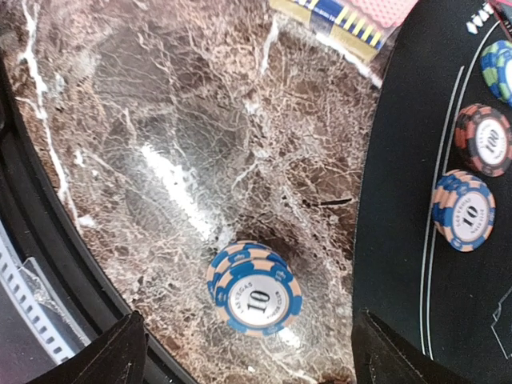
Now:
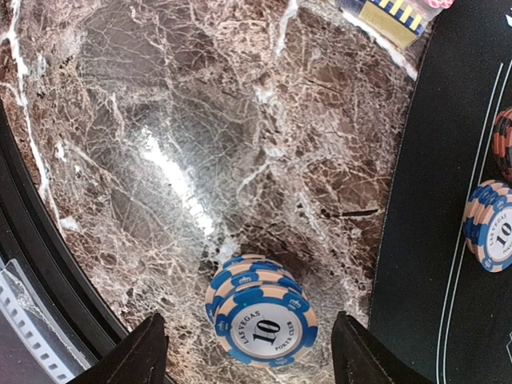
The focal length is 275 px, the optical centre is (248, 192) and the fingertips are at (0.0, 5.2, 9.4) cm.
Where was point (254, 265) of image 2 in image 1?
[246, 245]
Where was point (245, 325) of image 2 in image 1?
[240, 295]
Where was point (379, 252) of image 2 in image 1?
[355, 235]
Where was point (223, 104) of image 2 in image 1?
[219, 116]
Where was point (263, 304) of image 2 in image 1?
[254, 275]
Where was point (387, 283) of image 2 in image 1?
[365, 264]
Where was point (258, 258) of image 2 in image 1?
[251, 242]
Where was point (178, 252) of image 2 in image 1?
[183, 241]
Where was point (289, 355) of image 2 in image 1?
[279, 323]
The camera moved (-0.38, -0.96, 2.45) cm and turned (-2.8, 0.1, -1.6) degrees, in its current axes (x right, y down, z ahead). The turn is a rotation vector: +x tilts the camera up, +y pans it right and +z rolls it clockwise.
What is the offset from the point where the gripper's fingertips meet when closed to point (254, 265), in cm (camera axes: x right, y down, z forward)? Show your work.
Match in image 1: (246, 245)
Lens distortion: small
Corrected for the turn = (246, 245) rotated by (2.8, -0.1, 1.6) degrees = (244, 231)
Shift in y = 231 - 265 = -34 px
Pixels from centre = 231 - 192 = 39 px
Depth = (focal length * move down - pixels from centre * move ahead) / shift = (275 * (-0.96) - 39 * 2.45) / (-34) = (-264 - 95.55) / (-34) = -359.55 / (-34) = 10.6 cm
Right of the camera = (x - centre x) * depth / focal length = (254 - 248) * 10.6 / 275 = 0.2 cm
Down from the camera = (y - centre y) * depth / focal length = (265 - 192) * 10.6 / 275 = 2.8 cm
Offset = (right, down, depth) - fingertips = (0.2, 2.8, 10.6) - (0.0, 5.2, 9.4) = (0.2, -2.4, 1.2) cm
Between the fingers? no
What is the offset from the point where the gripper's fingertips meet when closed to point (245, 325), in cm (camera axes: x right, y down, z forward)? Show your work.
Match in image 1: (240, 295)
Lens distortion: too large to triangulate
Depth ~ 9.5 cm
Right of the camera ~ -0.1 cm
Down from the camera ~ 5.0 cm
Offset = (right, down, depth) - fingertips = (-0.1, 5.0, 9.5) - (0.0, 5.2, 9.4) = (-0.1, -0.2, 0.1) cm
Between the fingers? yes
